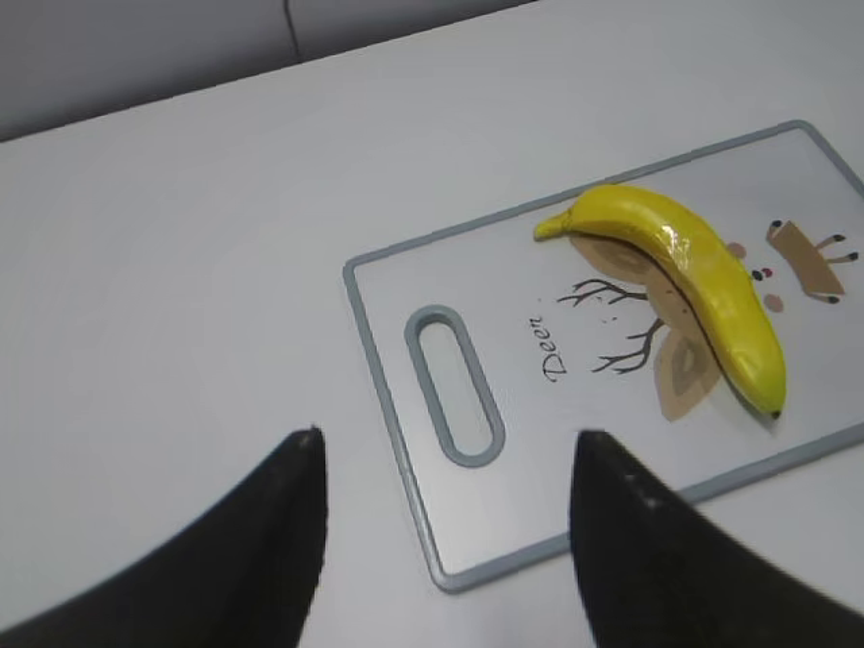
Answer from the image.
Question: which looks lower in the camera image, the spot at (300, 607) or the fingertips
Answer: The spot at (300, 607).

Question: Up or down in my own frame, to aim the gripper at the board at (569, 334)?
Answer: Down.

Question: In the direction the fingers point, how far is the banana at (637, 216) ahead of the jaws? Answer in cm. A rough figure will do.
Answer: 32 centimeters.

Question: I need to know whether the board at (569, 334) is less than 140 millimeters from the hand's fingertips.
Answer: No.

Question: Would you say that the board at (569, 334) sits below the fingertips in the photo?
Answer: No.

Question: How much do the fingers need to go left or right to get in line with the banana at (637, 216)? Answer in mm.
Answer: Right: 127 millimeters.

